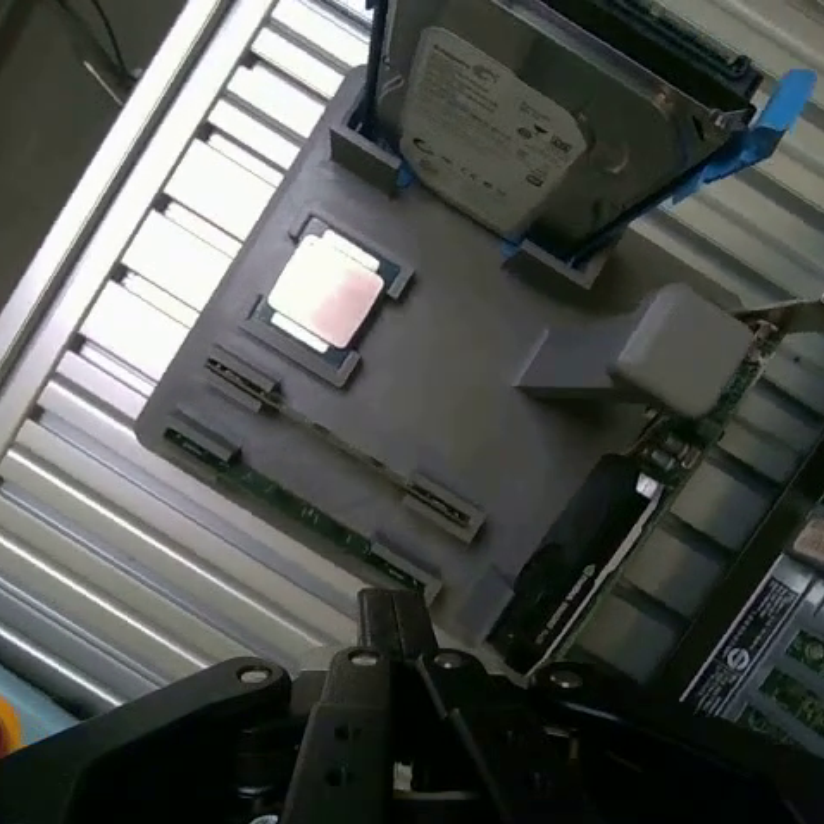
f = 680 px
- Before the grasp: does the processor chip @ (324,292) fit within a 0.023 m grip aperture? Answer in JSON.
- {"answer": false}
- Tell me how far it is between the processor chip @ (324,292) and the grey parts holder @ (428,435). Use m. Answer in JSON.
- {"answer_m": 0.082}
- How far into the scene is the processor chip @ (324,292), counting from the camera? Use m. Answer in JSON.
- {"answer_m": 0.304}
